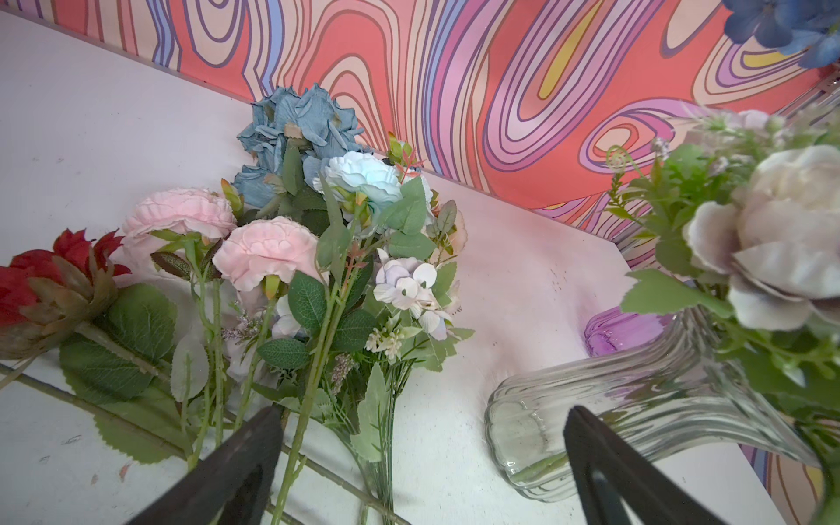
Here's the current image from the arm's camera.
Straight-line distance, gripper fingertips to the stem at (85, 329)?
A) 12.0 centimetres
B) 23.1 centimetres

B) 23.1 centimetres

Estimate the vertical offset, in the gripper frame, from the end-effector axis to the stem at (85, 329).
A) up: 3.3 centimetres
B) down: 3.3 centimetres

B) down: 3.3 centimetres

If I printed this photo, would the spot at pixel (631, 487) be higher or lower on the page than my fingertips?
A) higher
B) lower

B) lower

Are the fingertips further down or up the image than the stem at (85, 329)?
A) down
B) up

A) down

